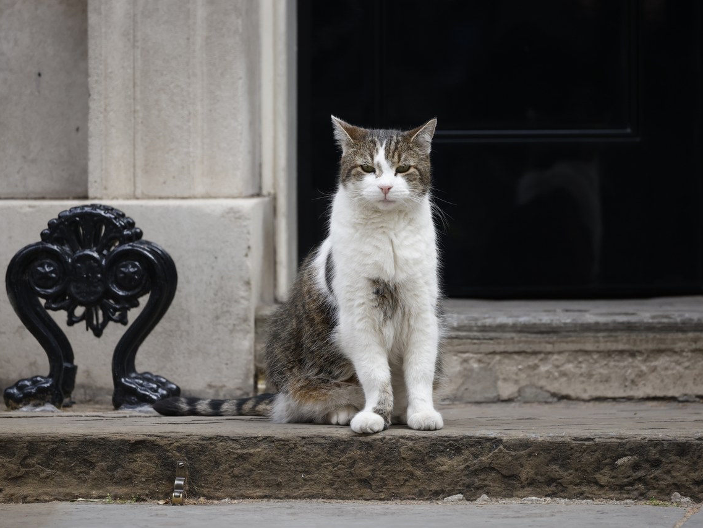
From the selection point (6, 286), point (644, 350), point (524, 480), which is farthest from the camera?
point (644, 350)

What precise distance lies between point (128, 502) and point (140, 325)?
4.21ft

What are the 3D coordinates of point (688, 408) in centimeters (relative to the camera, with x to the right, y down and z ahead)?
(138, 59, 810)

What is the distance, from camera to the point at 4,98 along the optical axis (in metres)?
9.42

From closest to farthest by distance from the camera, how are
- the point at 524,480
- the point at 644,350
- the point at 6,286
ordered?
the point at 524,480, the point at 6,286, the point at 644,350

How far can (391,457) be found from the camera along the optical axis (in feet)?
19.9

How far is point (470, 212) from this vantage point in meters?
9.83

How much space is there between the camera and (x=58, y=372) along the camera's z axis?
747cm

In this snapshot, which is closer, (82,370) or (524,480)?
(524,480)

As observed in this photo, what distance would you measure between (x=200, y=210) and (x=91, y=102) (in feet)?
2.42

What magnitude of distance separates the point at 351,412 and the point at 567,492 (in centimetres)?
89

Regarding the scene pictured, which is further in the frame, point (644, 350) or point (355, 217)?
point (644, 350)

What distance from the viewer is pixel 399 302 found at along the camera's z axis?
20.8 ft

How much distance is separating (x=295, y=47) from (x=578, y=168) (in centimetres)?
152

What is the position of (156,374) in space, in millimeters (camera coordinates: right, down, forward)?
(-875, 494, 8884)

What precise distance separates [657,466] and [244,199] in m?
3.31

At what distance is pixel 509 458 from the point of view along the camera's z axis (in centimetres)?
605

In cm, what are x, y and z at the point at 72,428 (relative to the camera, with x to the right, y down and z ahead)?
(-90, 53, 638)

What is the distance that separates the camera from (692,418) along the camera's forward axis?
6.99 m

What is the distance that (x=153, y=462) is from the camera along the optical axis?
617cm

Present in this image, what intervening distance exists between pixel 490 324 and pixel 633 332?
2.07 feet

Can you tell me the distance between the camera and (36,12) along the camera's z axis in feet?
30.4

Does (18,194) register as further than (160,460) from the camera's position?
Yes
